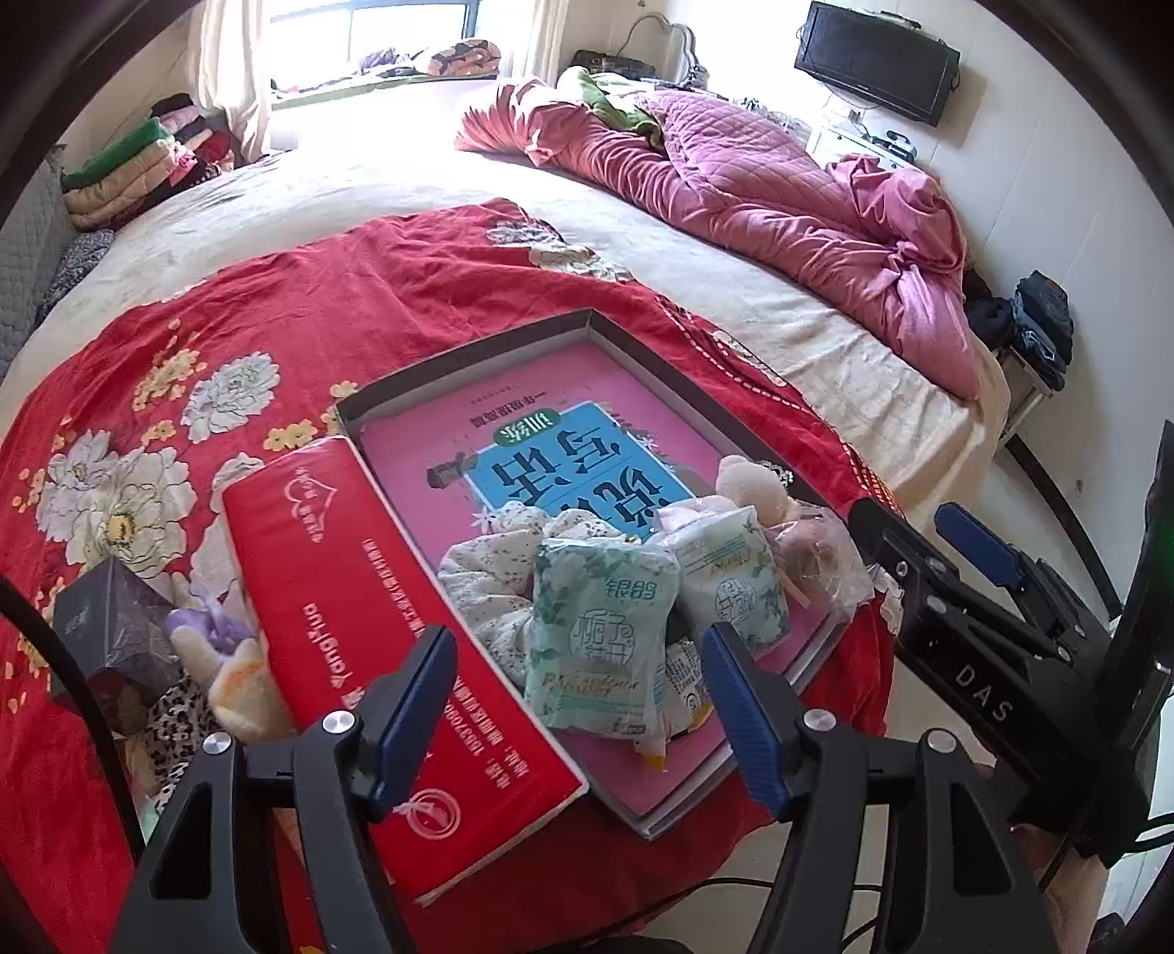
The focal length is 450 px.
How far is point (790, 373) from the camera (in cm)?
40.3
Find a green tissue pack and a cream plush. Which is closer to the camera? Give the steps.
Green tissue pack: pixel (599, 632), depth: about 16.2 cm
Cream plush: pixel (745, 481), depth: about 25.8 cm
Comparison: 16.2 < 25.8
Answer: green tissue pack
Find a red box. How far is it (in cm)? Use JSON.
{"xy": [389, 624], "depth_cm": 13.9}
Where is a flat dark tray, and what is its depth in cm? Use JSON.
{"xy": [470, 353], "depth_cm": 30.9}
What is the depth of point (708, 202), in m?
0.565
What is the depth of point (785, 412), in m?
0.354
